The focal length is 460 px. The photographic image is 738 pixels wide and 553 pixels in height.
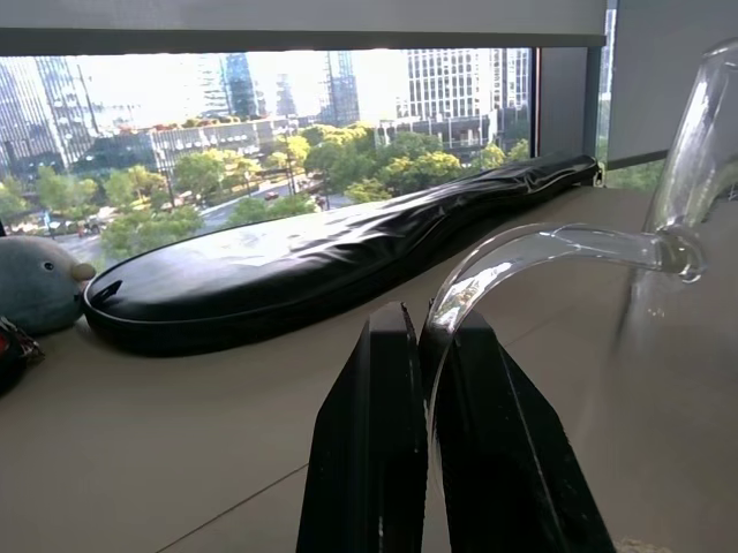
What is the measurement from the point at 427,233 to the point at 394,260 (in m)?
0.04

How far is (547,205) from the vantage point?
507 millimetres

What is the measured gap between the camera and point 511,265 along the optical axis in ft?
0.28

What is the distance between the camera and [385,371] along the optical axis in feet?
0.23

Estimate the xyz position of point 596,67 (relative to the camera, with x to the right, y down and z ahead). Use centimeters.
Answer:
(50.7, -47.1, 101.9)

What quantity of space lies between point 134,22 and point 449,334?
529 mm

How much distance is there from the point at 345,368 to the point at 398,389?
0.043 feet

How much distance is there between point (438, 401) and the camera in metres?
0.08

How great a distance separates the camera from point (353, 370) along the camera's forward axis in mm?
73

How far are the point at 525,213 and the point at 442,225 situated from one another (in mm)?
157

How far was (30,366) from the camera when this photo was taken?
0.27 m

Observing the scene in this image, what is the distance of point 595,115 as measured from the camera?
3.454 ft

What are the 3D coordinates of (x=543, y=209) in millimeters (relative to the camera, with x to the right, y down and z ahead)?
(186, -73, 492)

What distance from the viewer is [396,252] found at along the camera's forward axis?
32.8 cm

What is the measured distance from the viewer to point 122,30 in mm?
456

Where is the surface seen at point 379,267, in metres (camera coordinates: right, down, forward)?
(0.006, -0.006, 0.315)

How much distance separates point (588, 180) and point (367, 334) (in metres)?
0.59
